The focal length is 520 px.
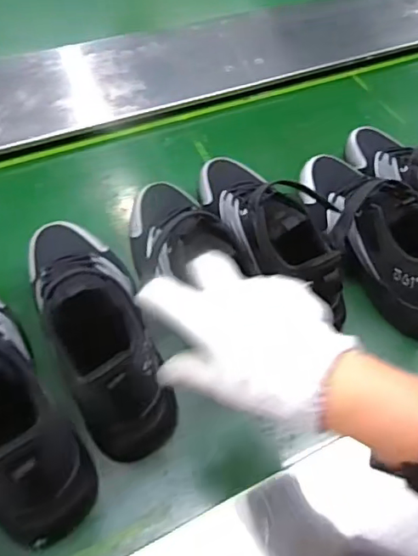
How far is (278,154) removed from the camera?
79.5 centimetres

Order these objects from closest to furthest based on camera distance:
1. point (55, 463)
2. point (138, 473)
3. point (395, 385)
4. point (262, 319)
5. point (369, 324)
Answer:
point (395, 385) → point (262, 319) → point (55, 463) → point (138, 473) → point (369, 324)

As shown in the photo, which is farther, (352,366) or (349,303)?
(349,303)

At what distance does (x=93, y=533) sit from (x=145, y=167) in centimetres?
51.6

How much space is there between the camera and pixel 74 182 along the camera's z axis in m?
0.879

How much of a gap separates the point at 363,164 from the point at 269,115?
0.706ft

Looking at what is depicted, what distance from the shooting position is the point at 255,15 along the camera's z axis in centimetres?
101.0

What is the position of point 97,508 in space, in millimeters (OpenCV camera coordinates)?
(-96, 206, 524)

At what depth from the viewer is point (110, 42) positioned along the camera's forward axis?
959 mm

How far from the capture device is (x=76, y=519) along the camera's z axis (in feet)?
1.686

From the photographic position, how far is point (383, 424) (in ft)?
1.051

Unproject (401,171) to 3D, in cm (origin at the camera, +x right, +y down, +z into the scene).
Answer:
(24.7, -13.7, 63.2)

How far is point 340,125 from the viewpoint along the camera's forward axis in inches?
33.39

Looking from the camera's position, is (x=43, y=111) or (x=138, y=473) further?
(x=43, y=111)

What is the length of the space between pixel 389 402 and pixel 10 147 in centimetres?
71.2

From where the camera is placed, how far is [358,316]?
1.981 feet

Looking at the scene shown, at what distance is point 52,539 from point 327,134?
2.139 feet

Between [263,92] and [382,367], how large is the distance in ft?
2.246

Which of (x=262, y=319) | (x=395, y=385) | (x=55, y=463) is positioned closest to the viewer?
(x=395, y=385)

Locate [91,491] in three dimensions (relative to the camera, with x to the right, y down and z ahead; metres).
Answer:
(-0.102, 0.190, 0.524)

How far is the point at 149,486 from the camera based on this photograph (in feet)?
1.795

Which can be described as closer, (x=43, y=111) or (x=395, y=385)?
(x=395, y=385)

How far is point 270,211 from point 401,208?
145mm
